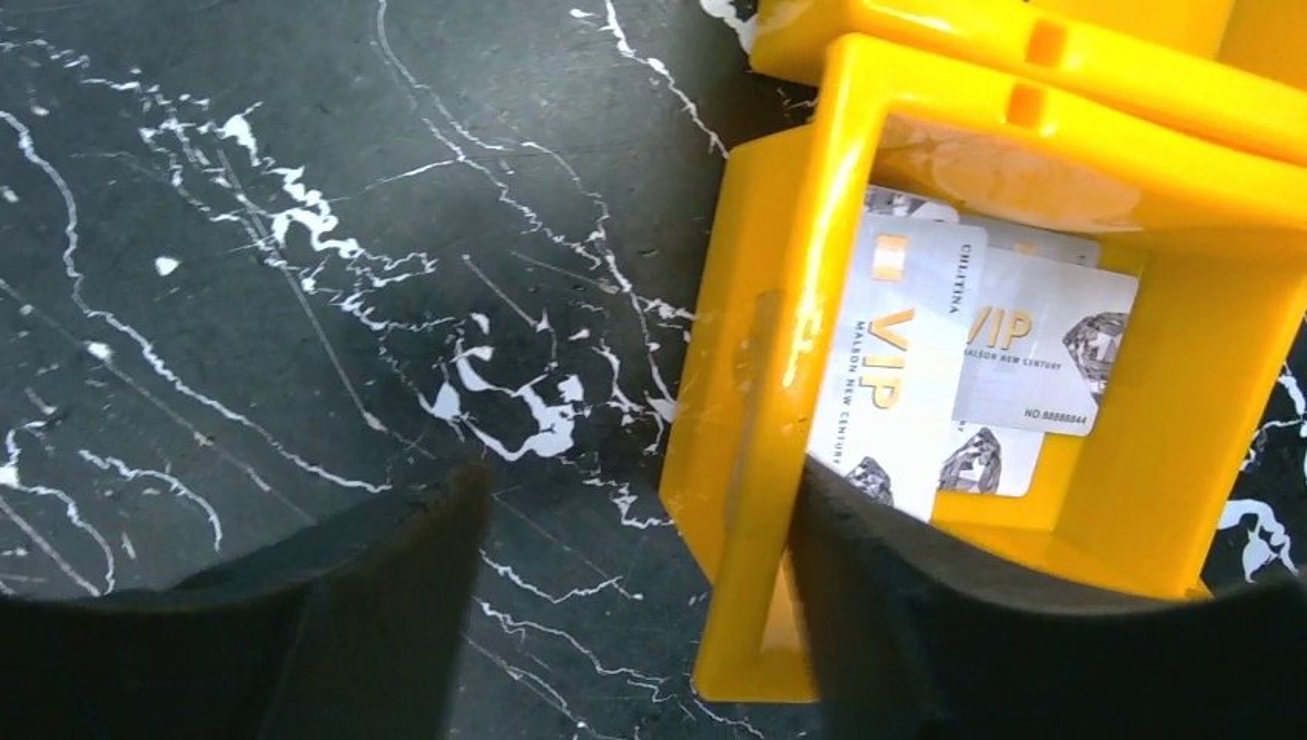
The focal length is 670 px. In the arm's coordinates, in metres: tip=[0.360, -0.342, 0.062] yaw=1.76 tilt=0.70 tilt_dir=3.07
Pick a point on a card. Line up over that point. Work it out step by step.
Card: pixel (1045, 332)
Where the gripper would land: (601, 409)
Error right in the picture ≈ 0.139 m
Error up in the picture ≈ 0.019 m
Picture right, in the arm's axes = (cos(yaw), sin(yaw)) = (cos(1.76), sin(1.76)) = (-0.188, 0.982)
Picture up, in the arm's axes = (-sin(yaw), cos(yaw)) = (-0.982, -0.188)
Move = error right × picture right + error up × picture up = 0.139 × (-0.188, 0.982) + 0.019 × (-0.982, -0.188) = (-0.045, 0.133) m
New position = tip + move = (0.360, -0.342) + (-0.045, 0.133) = (0.315, -0.209) m
Distance to move = √((-0.045)² + 0.133²) = 0.140 m
Lined up to begin with (within 0.02 m)? 0.140 ≥ 0.02, so no
